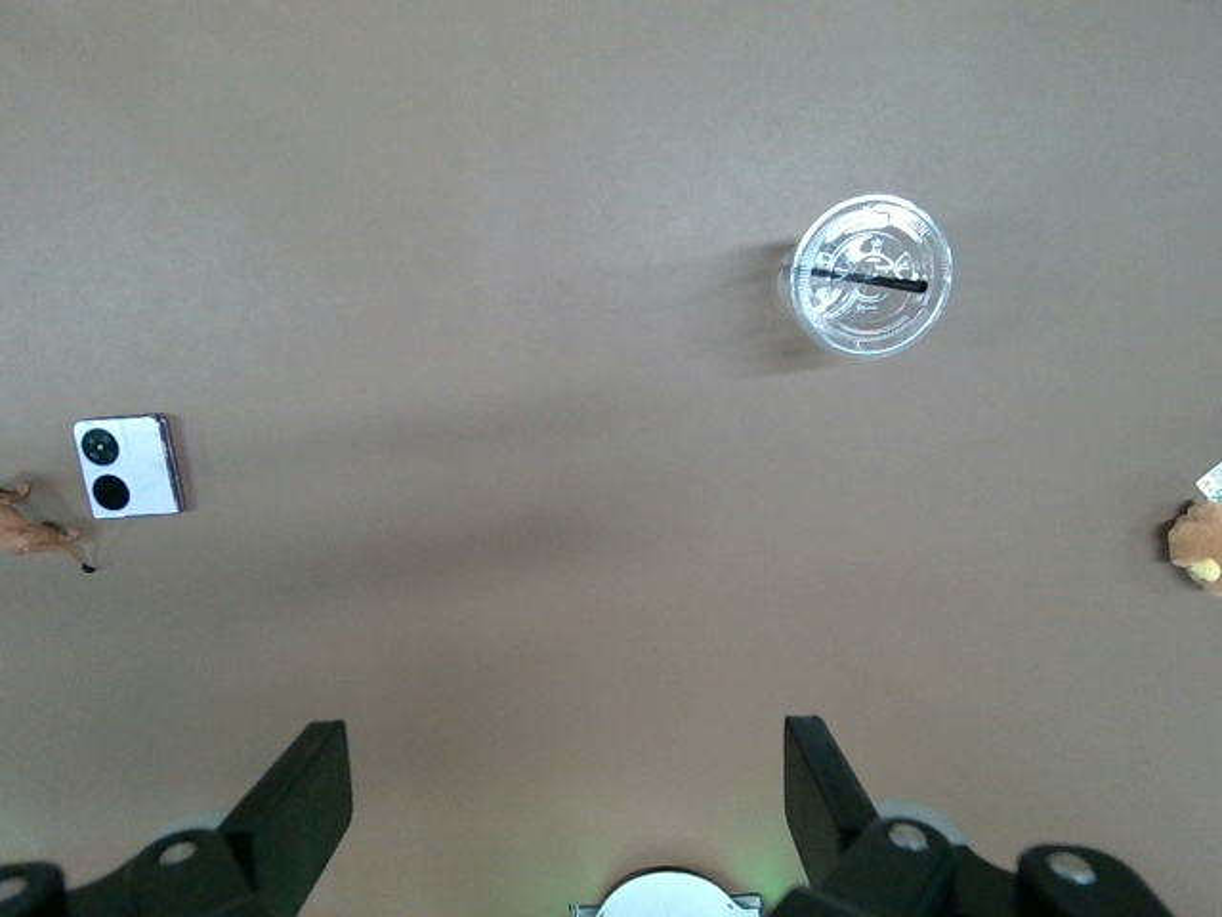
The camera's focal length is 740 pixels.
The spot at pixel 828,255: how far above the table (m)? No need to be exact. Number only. 0.13
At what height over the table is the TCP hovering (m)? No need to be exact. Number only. 0.46
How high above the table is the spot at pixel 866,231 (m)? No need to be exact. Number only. 0.13
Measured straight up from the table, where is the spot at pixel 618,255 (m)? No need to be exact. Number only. 0.00
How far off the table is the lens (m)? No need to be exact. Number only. 0.61
